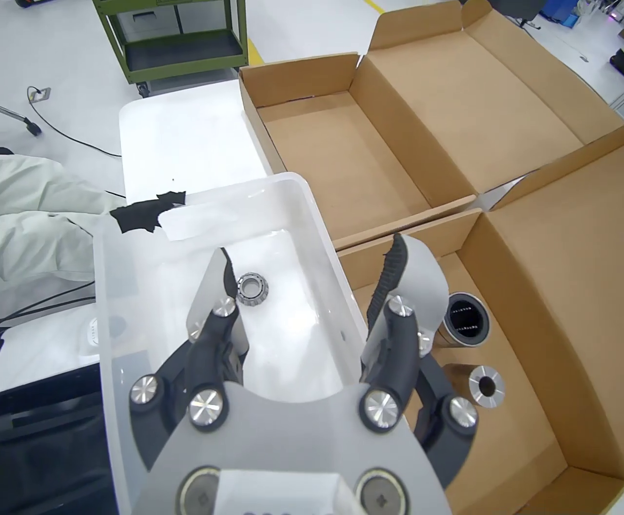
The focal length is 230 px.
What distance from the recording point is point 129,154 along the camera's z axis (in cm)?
35.4

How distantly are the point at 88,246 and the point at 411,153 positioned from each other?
0.668 meters

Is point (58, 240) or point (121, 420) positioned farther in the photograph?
point (58, 240)

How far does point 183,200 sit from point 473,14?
0.564 m

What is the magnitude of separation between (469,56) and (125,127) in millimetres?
584

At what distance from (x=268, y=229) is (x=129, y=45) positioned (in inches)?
68.82

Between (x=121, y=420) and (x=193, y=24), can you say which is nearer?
(x=121, y=420)

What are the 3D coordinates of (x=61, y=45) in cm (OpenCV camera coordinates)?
(-173.3, -147.2, 145.9)

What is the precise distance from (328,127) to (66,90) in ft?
6.040

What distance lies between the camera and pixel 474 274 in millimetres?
296

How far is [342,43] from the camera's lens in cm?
164.8

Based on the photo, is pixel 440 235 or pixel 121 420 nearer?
pixel 121 420

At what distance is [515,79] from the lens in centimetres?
32.9

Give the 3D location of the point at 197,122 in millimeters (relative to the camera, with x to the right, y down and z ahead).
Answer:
(-176, -213, 385)

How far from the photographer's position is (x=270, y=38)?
5.230 ft

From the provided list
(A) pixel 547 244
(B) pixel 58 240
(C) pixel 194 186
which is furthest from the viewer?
(B) pixel 58 240

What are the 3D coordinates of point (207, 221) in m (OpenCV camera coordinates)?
(-0.103, -0.030, 0.251)

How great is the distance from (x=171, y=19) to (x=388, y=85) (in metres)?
1.640

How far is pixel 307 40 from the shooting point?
1621 millimetres

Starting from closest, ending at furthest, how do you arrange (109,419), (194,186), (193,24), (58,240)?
(109,419) < (194,186) < (58,240) < (193,24)

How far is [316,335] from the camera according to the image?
268mm

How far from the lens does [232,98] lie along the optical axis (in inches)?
16.21

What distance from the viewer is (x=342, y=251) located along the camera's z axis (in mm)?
235
